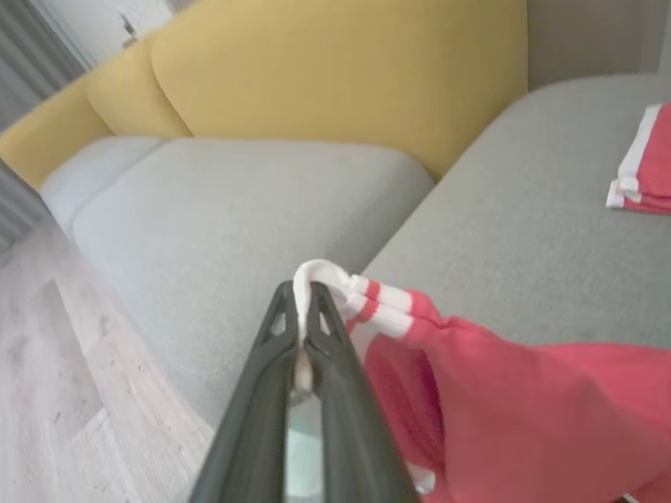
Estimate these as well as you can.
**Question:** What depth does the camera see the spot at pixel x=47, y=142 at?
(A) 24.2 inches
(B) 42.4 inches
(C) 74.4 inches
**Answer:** C

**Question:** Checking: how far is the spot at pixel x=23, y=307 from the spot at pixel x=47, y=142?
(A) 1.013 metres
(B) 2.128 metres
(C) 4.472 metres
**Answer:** A

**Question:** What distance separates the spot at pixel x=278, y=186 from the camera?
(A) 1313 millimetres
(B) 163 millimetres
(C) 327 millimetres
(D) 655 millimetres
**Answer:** D

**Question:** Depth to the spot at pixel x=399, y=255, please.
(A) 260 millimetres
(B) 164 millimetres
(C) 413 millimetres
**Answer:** C

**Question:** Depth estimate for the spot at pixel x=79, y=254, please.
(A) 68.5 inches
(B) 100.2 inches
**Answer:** A

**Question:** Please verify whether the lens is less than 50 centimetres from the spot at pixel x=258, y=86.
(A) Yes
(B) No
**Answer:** B

